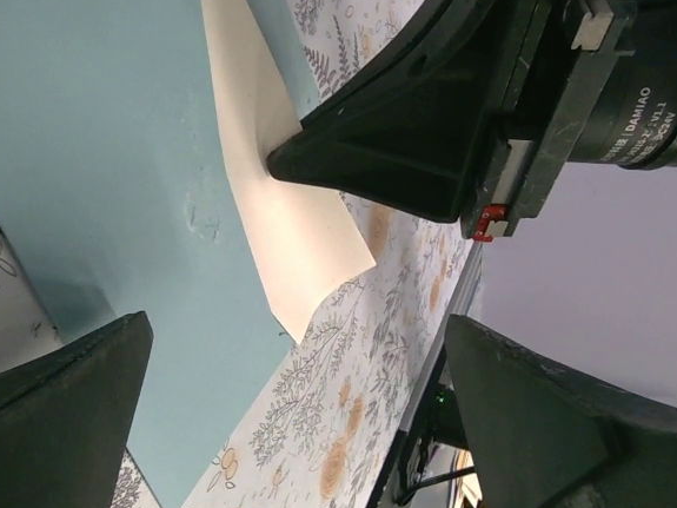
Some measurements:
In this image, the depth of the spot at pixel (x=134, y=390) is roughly 13.1cm.
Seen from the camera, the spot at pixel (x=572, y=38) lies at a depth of 13.0cm.
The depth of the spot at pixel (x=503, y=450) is 10.9cm.
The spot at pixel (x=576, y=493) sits 8.1cm from the camera.
